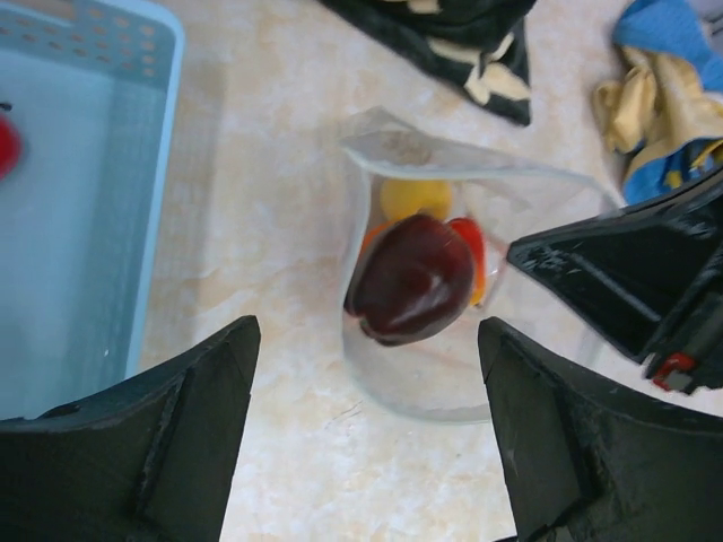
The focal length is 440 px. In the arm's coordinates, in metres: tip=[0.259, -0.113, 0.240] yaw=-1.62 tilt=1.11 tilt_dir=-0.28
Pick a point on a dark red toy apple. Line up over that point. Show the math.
Dark red toy apple: pixel (412, 281)
Going straight down, the gripper lands at: (257, 344)
Error right in the picture ≈ 0.068 m
Error up in the picture ≈ 0.035 m
Picture right, in the arm's axes = (cos(yaw), sin(yaw)) = (cos(-1.62), sin(-1.62)) = (-0.049, -0.999)
Picture up, in the arm's axes = (-sin(yaw), cos(yaw)) = (0.999, -0.049)
Move = error right · picture right + error up · picture up = 0.068 · (-0.049, -0.999) + 0.035 · (0.999, -0.049) = (0.032, -0.070) m
Goal = tip + move = (0.259, -0.113) + (0.032, -0.070) = (0.291, -0.183) m
Length of the move = √(0.032² + (-0.070)²) = 0.077 m
Lined up already (within 0.02 m)? 0.077 ≥ 0.02, so no
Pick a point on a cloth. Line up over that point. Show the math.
Cloth: pixel (468, 42)
Going straight down, the gripper lands at: (257, 344)
Error right in the picture ≈ 0.190 m
Error up in the picture ≈ 0.306 m
Picture right, in the arm's axes = (cos(yaw), sin(yaw)) = (cos(-1.62), sin(-1.62)) = (-0.049, -0.999)
Picture up, in the arm's axes = (-sin(yaw), cos(yaw)) = (0.999, -0.049)
Move = error right · picture right + error up · picture up = 0.190 · (-0.049, -0.999) + 0.306 · (0.999, -0.049) = (0.296, -0.205) m
Goal = tip + move = (0.259, -0.113) + (0.296, -0.205) = (0.555, -0.318) m
Length of the move = √(0.296² + (-0.205)²) = 0.360 m
Lined up already (within 0.02 m)? 0.360 ≥ 0.02, so no
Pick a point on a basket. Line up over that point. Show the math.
Basket: pixel (92, 68)
Going straight down, the gripper lands at: (257, 344)
Error right in the picture ≈ -0.134 m
Error up in the picture ≈ 0.201 m
Picture right, in the arm's axes = (cos(yaw), sin(yaw)) = (cos(-1.62), sin(-1.62)) = (-0.049, -0.999)
Picture up, in the arm's axes = (-sin(yaw), cos(yaw)) = (0.999, -0.049)
Move = error right · picture right + error up · picture up = -0.134 · (-0.049, -0.999) + 0.201 · (0.999, -0.049) = (0.207, 0.124) m
Goal = tip + move = (0.259, -0.113) + (0.207, 0.124) = (0.466, 0.011) m
Length of the move = √(0.207² + 0.124²) = 0.241 m
Lined up already (within 0.02 m)? 0.241 ≥ 0.02, so no
